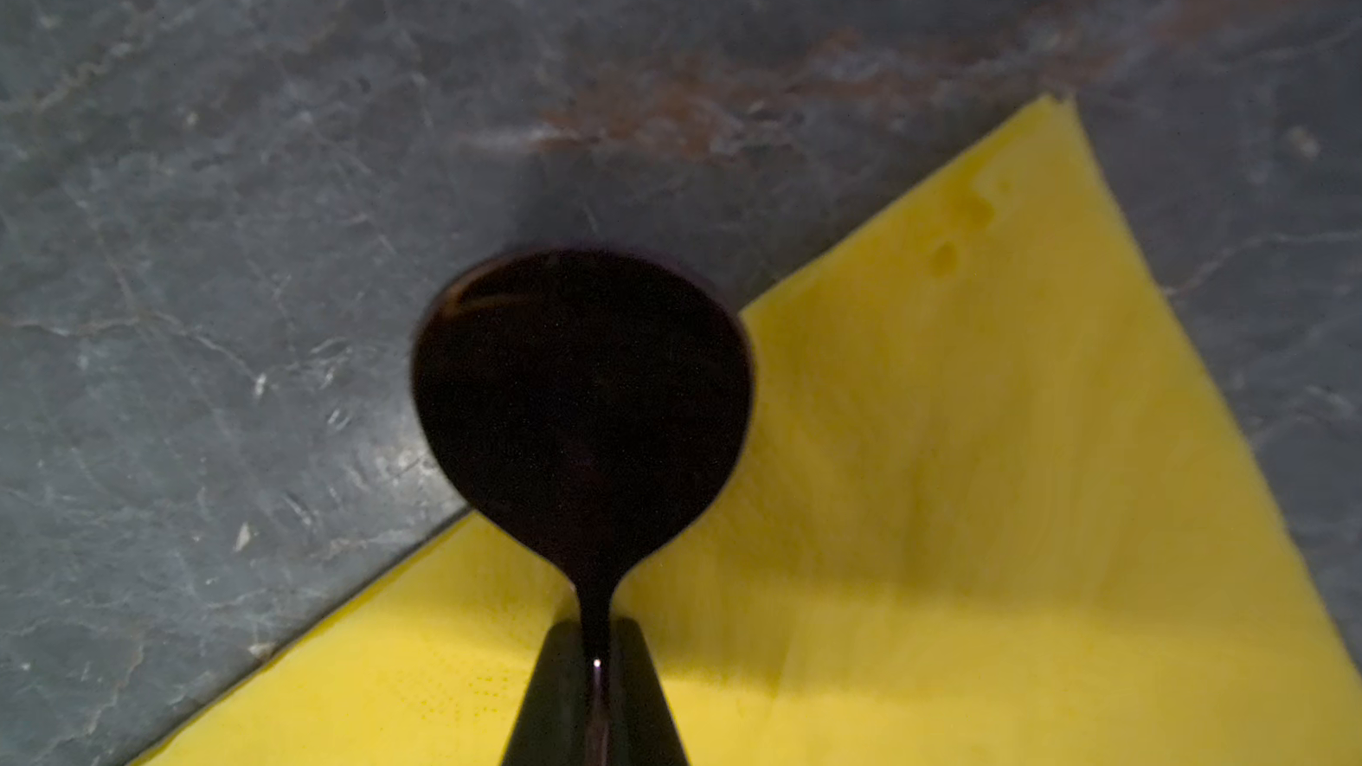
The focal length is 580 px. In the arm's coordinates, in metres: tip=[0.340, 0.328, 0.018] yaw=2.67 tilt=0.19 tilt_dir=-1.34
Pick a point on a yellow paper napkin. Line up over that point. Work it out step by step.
Yellow paper napkin: pixel (1001, 654)
Where the gripper would land: (591, 651)
Error right in the image ≈ 0.063 m
Error up in the image ≈ 0.007 m
Image right, in the arm's axes = (cos(yaw), sin(yaw)) = (cos(2.67), sin(2.67)) = (-0.891, 0.454)
Image up, in the arm's axes = (-sin(yaw), cos(yaw)) = (-0.454, -0.891)
Move = error right × image right + error up × image up = 0.063 × (-0.891, 0.454) + 0.007 × (-0.454, -0.891) = (-0.059, 0.022) m
Target = tip + move = (0.340, 0.328) + (-0.059, 0.022) = (0.281, 0.350) m
Length of the move = √((-0.059)² + 0.022²) = 0.063 m
Lined up before moving (within 0.02 m)? 0.063 ≥ 0.02, so no
